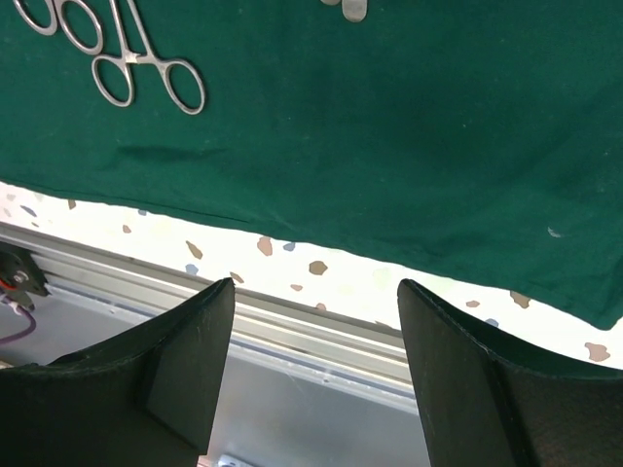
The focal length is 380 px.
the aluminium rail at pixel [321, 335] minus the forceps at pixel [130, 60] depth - 0.116 m
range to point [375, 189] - 0.202 m
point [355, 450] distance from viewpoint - 0.440 m
